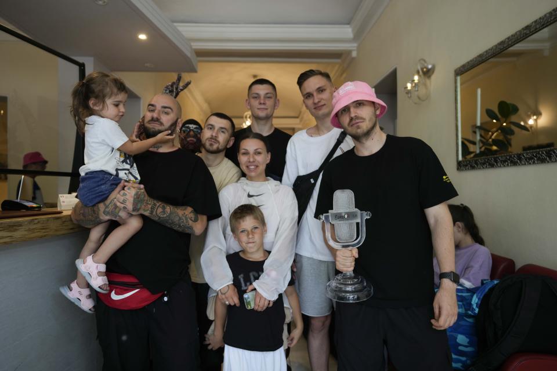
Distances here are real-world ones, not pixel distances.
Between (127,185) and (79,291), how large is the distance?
1.96ft

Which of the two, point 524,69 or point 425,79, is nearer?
point 524,69

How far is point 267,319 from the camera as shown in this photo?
1981mm

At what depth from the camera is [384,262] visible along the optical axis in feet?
5.37

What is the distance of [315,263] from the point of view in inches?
88.3

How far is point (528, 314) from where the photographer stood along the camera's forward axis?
173 cm

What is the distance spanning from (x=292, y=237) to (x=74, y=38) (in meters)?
3.99

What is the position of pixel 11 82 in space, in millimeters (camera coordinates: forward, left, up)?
(2980, 2162, 840)

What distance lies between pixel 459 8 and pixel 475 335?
2701 millimetres

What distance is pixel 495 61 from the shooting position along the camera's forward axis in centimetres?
273

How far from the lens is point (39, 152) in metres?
3.10

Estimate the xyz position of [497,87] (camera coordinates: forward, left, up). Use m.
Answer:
(2.71, -1.62, 0.73)

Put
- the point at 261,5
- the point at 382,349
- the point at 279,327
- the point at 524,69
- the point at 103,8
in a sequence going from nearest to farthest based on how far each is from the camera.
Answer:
the point at 382,349 → the point at 279,327 → the point at 524,69 → the point at 103,8 → the point at 261,5

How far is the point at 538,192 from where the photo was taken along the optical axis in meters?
2.30

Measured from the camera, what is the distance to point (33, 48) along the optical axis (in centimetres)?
284

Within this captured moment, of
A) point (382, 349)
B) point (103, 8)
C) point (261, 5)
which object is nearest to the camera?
point (382, 349)

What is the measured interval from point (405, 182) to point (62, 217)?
1678 millimetres

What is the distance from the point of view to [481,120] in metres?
2.92

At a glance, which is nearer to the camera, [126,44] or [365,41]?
[126,44]

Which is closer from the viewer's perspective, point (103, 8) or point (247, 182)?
point (247, 182)

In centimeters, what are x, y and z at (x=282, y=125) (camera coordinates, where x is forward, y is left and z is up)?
(1497, -18, 245)

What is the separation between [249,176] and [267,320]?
0.85m

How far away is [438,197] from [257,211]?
95 centimetres
